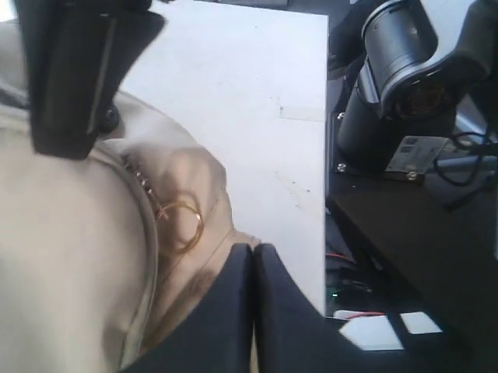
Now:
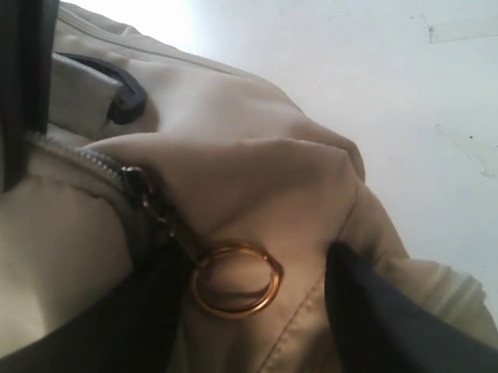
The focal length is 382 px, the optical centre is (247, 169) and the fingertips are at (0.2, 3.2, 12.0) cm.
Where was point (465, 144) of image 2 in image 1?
[290, 186]
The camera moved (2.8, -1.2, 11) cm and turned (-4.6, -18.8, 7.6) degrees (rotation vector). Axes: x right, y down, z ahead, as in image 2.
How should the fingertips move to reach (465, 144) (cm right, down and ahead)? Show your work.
Match in image 1: (290, 186)
Lens distortion: small, but there's too little parallax to triangulate reliably
Estimated depth: about 24.6 cm
Right of the camera = (x - centre x) * depth / focal length = (465 - 247) * 24.6 / 382 = 14.0 cm
Down from the camera = (y - centre y) * depth / focal length = (144 - 169) * 24.6 / 382 = -1.6 cm
Offset = (right, down, depth) - fingertips = (14.0, -1.6, 24.6) - (0.2, 3.2, 12.0) = (13.8, -4.8, 12.6) cm
Is that point where the fingertips would close? no
